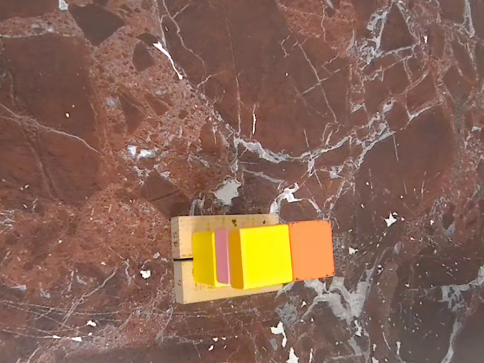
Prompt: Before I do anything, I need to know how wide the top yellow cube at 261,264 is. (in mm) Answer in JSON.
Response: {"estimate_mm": 33}

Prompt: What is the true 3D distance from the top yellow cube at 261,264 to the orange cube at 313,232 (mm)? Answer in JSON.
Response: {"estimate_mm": 38}

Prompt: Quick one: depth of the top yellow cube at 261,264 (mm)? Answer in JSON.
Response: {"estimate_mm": 225}

